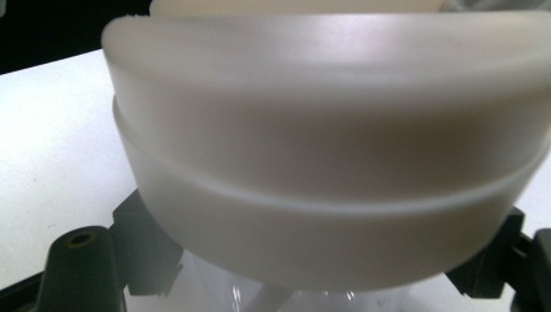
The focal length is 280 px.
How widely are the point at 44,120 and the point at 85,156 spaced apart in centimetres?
7.9

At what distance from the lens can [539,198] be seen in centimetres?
17.4

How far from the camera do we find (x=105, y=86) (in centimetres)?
29.6

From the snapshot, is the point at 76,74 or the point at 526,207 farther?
the point at 76,74

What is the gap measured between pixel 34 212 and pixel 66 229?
1.08 inches

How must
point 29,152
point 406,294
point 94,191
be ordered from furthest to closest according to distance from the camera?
point 29,152, point 94,191, point 406,294

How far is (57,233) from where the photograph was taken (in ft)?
0.495

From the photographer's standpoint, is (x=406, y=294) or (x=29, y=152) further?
(x=29, y=152)

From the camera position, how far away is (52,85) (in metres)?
0.295

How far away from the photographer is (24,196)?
0.171 meters

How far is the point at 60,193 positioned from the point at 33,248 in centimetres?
4.1

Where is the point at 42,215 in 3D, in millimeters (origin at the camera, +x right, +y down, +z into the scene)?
(-133, 34, 161)

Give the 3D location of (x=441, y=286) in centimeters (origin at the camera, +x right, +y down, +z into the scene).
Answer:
(7.7, 6.1, 13.0)

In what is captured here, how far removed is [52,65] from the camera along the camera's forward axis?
339 mm

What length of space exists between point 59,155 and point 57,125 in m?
0.047

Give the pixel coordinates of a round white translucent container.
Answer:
(325, 161)

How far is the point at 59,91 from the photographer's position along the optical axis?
284 millimetres

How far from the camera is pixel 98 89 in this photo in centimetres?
29.0
